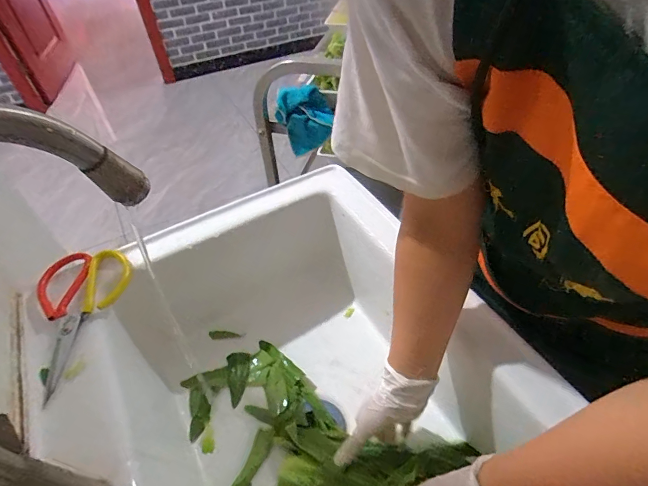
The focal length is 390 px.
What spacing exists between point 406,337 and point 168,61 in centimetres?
270.5

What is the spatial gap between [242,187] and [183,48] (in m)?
1.297

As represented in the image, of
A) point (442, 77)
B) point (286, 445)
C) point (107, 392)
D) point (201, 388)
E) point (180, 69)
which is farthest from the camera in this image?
point (180, 69)

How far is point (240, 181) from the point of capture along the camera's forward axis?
184.1 cm

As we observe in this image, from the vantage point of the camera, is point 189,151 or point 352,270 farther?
point 189,151

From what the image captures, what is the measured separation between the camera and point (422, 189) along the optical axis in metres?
0.319

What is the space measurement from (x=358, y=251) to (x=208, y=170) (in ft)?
4.971

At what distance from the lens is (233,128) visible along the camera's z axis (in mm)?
2196

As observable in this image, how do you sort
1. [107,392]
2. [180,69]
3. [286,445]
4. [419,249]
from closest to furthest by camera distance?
1. [419,249]
2. [107,392]
3. [286,445]
4. [180,69]

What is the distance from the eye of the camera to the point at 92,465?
0.366m

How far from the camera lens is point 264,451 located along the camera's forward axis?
52.5cm

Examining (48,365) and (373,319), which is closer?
(48,365)

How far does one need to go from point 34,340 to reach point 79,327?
1.76 inches

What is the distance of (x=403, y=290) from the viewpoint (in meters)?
0.399

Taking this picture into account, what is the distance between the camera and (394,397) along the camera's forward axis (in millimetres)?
419

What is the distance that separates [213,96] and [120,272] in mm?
2215

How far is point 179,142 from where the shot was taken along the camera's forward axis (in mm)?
2191

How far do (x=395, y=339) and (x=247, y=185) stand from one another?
4.993 feet

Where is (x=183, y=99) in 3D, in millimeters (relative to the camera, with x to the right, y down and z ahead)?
(-891, -911, 2520)

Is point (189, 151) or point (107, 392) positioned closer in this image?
point (107, 392)

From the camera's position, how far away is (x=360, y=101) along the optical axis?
30.4cm

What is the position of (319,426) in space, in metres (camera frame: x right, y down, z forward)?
(-0.005, 0.256, 0.546)

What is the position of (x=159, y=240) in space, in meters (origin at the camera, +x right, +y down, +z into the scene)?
(-0.228, -0.003, 0.553)
